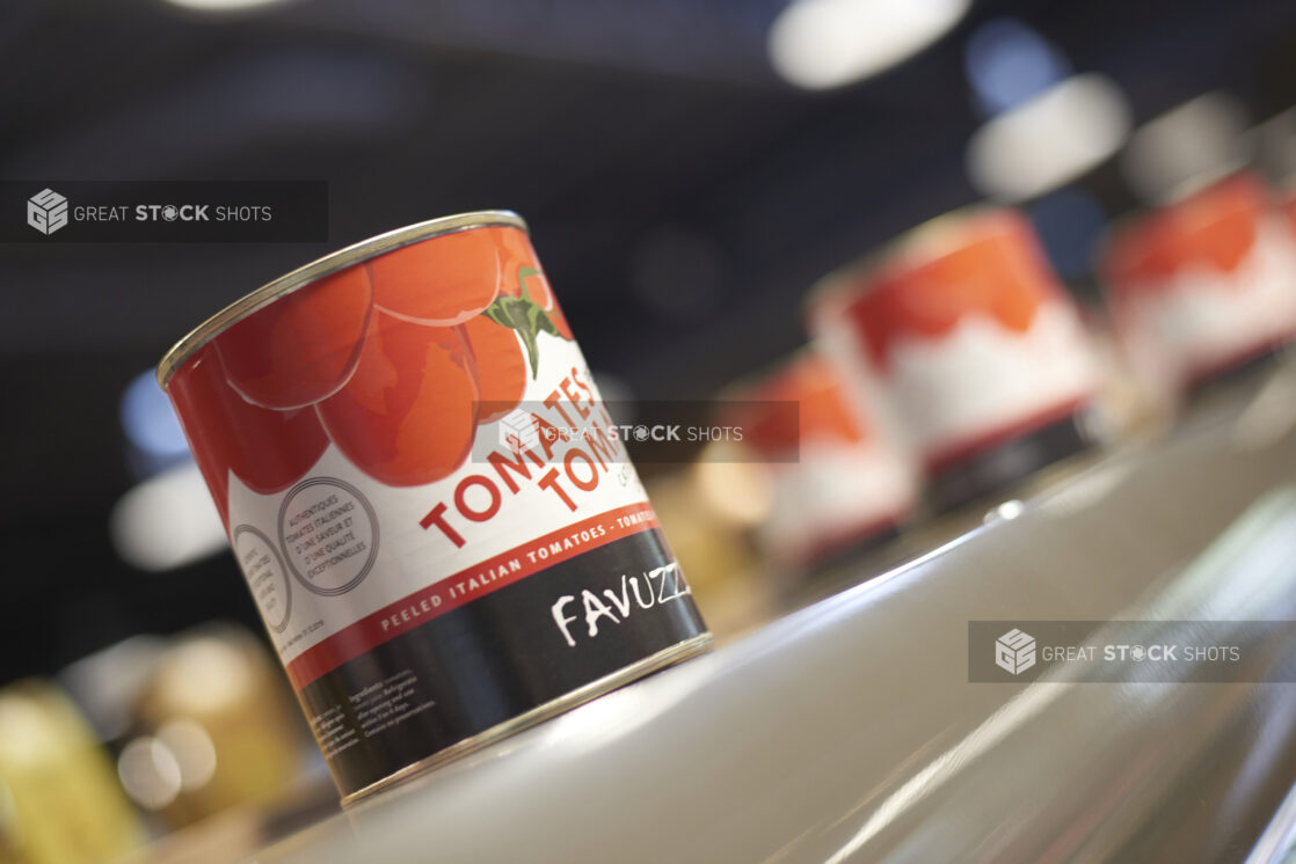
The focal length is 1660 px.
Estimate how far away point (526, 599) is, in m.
0.42
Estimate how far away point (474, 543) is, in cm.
42.2
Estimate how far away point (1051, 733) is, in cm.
36.4
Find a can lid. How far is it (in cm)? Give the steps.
Pixel: (326, 270)
Edge pixels: (160, 363), (509, 210)
Size in pixels = sqrt((509 - 160)**2 + (363 - 210)**2) = 381 px
True size ~ 10.0 cm
Distance = focal length * true size / size in pixels = 1660 * 10.0 / 381 = 43.6 cm
